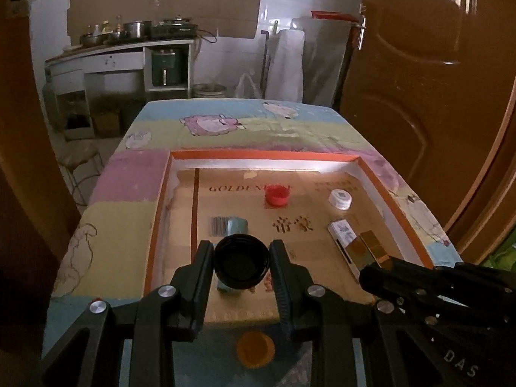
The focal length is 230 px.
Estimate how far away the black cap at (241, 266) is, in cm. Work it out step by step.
Actual span: about 3.1 cm
Endpoints: (241, 233), (241, 290)
Span in the image = 290 - 233 = 57 px
Depth = focal length * actual span / span in the image = 230 * 3.1 / 57 = 12.5 cm
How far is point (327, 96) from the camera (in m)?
1.31
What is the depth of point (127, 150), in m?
0.36
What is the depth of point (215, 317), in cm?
17.4
